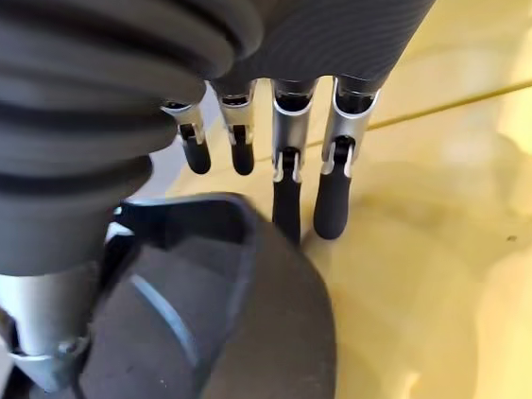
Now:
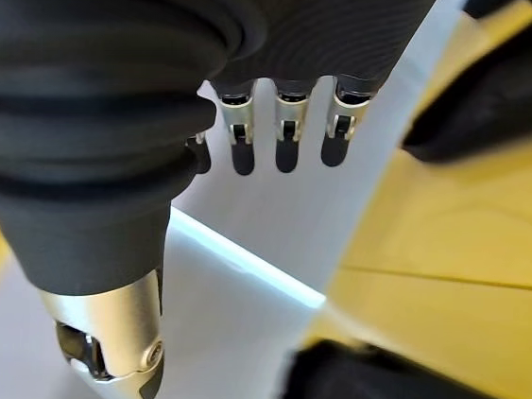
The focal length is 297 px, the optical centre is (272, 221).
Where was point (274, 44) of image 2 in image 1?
on the gripper
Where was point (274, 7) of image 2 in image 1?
on the gripper
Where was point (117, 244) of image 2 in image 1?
on the gripper
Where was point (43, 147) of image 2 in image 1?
on the gripper
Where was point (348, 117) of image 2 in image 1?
on the gripper
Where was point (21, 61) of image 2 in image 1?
on the gripper
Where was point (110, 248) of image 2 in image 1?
on the gripper
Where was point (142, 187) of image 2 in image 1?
on the gripper
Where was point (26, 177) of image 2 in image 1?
on the gripper
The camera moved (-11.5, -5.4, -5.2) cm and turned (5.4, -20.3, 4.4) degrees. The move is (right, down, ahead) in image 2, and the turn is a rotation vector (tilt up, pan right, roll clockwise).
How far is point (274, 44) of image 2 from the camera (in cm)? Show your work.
Match in image 1: it moves with the camera, so can't triangulate
Estimated depth: about 7.6 cm
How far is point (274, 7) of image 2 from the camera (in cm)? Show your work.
Match in image 1: it moves with the camera, so can't triangulate
Estimated depth: about 6.2 cm
